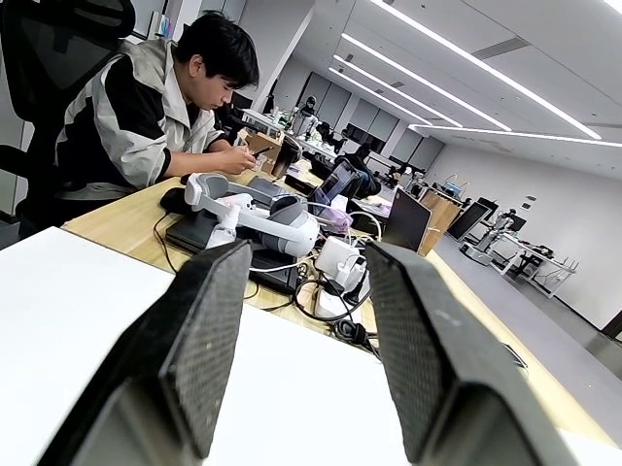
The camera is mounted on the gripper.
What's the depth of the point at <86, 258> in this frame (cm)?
40.8 cm

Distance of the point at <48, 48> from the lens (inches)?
34.2 in

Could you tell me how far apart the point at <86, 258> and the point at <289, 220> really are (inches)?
13.3 in

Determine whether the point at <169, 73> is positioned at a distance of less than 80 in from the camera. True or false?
true

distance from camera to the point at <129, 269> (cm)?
42.7 cm

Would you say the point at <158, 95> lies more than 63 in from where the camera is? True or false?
false

